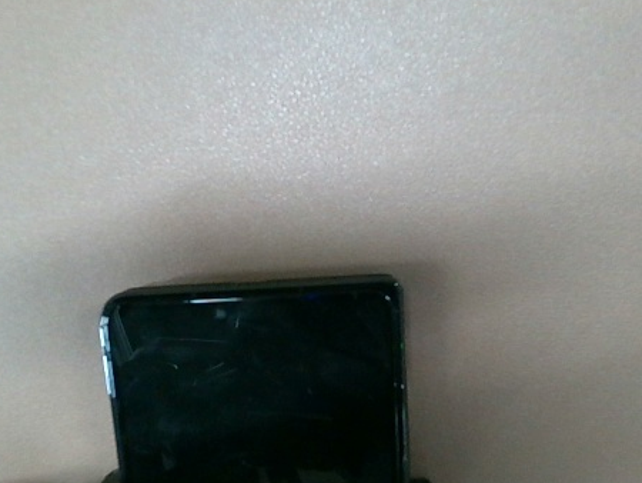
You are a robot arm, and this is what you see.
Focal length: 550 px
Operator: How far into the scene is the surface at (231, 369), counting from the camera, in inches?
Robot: 4.8 in
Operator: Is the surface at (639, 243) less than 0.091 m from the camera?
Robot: no
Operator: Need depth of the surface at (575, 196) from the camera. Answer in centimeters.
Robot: 13.6 cm
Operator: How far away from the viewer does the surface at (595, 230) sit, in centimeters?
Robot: 13.7 cm
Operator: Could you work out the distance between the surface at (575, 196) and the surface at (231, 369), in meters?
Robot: 0.091 m
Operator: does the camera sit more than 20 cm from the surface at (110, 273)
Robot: no
